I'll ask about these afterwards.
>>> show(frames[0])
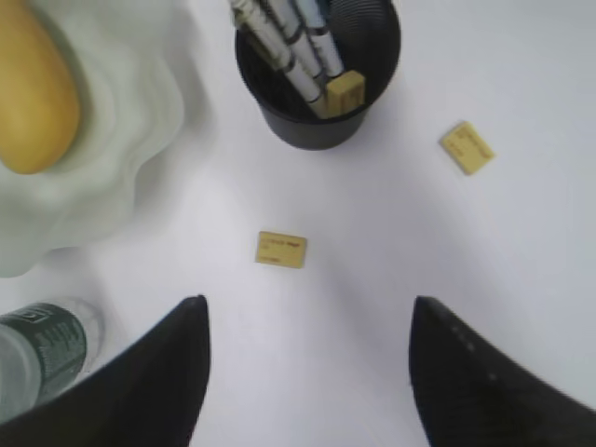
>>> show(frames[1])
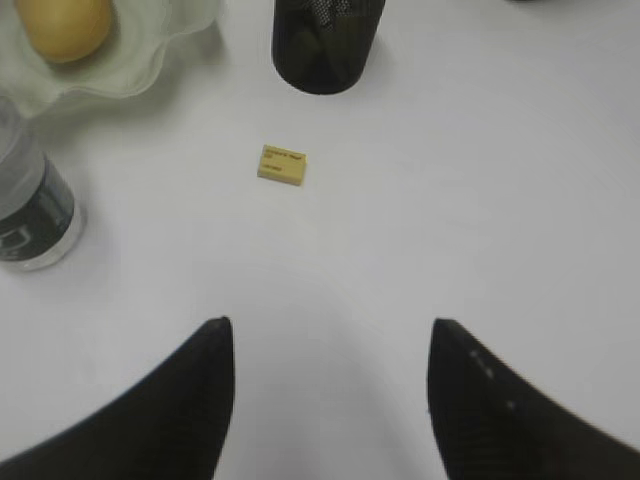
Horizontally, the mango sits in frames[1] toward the left.
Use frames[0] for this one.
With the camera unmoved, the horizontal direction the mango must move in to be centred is right.
